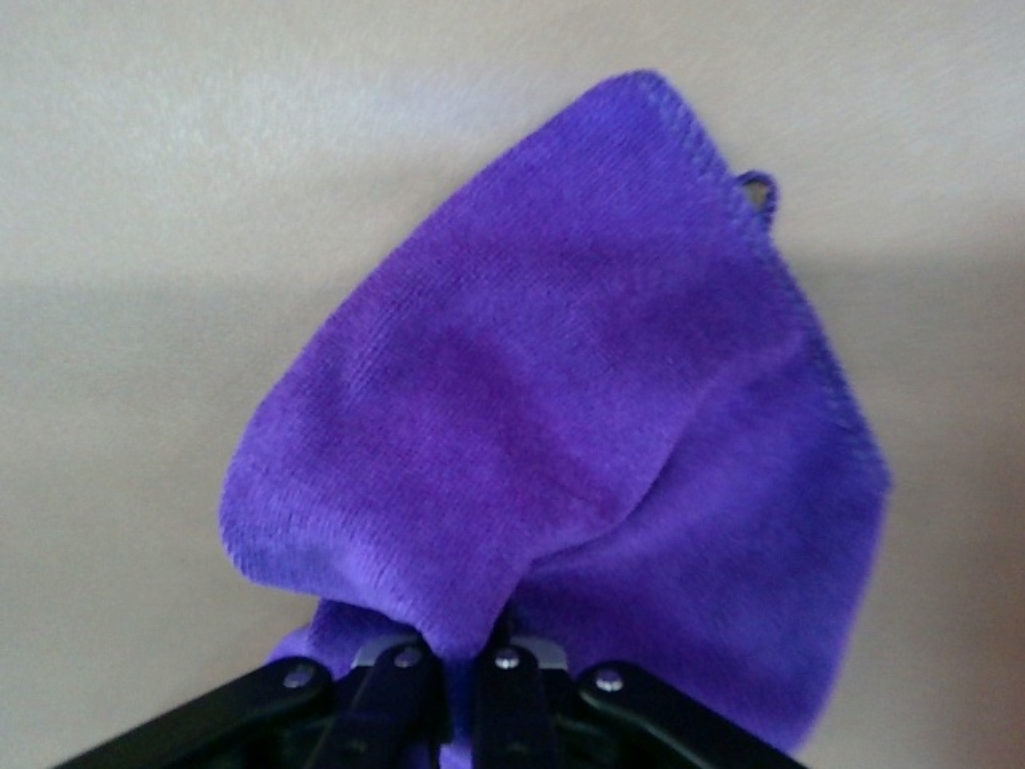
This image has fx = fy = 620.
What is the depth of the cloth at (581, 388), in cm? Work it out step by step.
Real span: about 13.7 cm
Endpoints: (311, 341), (873, 439)
Apparent span = sqrt((873 - 311)^2 + (439 - 341)^2) = 570 px
Distance from the camera = focal length * real span / apparent span = 620 * 13.7 / 570 = 14.9 cm
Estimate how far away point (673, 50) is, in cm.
13.3
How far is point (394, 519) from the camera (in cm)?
13.3
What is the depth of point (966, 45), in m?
0.131
